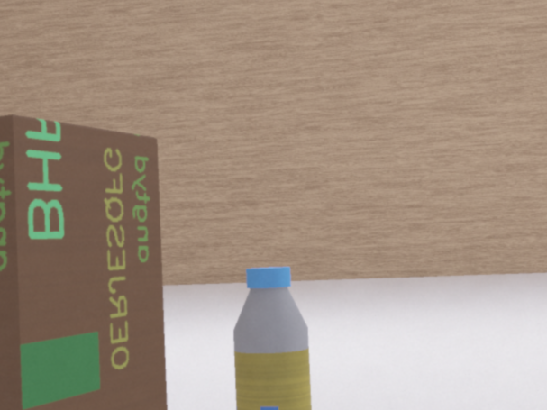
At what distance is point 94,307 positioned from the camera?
0.945 feet

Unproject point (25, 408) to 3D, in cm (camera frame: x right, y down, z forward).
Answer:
(-6.8, 5.6, 25.7)

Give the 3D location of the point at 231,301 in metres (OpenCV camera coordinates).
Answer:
(-0.116, 0.264, 2.578)

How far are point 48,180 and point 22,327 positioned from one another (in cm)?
4.3

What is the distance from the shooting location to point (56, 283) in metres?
0.272

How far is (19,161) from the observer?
260mm

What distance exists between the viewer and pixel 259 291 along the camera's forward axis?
62.9 centimetres

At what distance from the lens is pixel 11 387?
25.7cm

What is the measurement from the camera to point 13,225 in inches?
10.15

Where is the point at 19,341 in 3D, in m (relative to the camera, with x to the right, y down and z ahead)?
(-0.069, 0.037, 0.256)

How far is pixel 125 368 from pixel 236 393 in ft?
1.112

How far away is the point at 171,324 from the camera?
1.869 metres

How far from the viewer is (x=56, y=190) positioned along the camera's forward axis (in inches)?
10.80

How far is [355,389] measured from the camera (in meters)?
0.962
